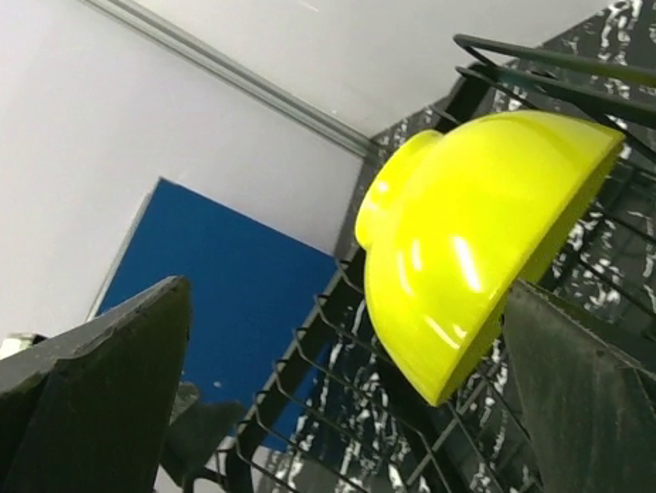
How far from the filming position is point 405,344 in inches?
7.63

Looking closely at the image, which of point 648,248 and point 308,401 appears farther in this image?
point 308,401

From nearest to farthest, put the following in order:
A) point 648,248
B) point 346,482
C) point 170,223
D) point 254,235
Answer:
point 648,248 → point 346,482 → point 170,223 → point 254,235

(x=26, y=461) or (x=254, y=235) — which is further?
(x=254, y=235)

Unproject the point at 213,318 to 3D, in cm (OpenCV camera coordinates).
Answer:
(-15.2, 9.4, 74.8)

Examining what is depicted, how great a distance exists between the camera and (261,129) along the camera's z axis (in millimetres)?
932

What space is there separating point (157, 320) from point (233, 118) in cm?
82.5

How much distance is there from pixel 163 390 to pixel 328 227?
0.838m

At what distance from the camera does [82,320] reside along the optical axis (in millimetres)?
775

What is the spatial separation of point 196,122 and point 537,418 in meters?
0.835

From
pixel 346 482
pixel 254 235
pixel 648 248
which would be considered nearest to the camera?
pixel 648 248

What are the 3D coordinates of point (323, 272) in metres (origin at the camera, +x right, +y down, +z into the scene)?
(-0.006, 0.038, 0.821)

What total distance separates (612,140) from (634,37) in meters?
0.453

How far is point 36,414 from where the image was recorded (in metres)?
0.079

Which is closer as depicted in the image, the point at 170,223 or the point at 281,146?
the point at 170,223

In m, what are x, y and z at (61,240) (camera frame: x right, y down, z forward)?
(-0.367, -0.009, 0.774)

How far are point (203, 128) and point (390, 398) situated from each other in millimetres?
521

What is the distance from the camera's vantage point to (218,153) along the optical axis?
0.892 metres

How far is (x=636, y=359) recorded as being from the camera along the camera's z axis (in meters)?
0.089

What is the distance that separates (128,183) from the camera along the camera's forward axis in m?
0.823

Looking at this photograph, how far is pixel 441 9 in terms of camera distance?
0.661 meters

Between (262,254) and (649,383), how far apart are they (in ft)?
2.345

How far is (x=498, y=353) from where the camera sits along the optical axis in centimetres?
52.0
